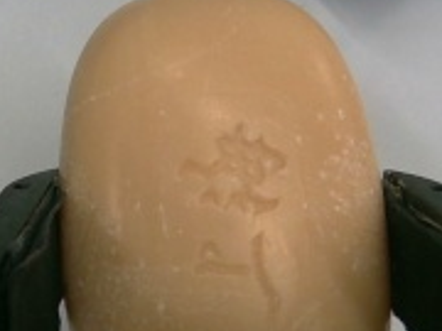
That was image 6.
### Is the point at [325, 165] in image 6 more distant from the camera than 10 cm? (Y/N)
N

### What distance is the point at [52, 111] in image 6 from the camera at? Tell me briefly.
Close to 19.8 cm.

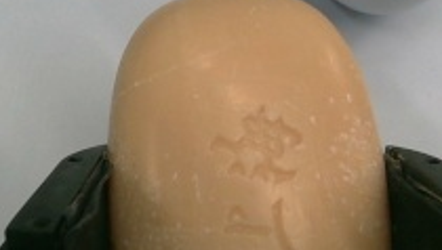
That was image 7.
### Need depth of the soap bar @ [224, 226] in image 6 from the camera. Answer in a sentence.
That's 7.7 cm.

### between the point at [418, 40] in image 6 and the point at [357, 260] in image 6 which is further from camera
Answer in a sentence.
The point at [418, 40] in image 6 sits farther back.

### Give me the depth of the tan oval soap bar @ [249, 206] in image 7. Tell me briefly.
Estimated at 7.6 cm.

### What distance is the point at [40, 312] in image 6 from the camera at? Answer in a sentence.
The depth is 7.7 cm.

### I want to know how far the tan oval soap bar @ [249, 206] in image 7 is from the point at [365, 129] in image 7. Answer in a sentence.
My estimate is 2.9 cm.

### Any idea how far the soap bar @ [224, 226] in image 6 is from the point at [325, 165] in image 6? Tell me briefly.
~1.9 cm

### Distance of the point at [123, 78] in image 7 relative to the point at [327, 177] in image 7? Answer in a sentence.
They're about 4.4 cm apart.

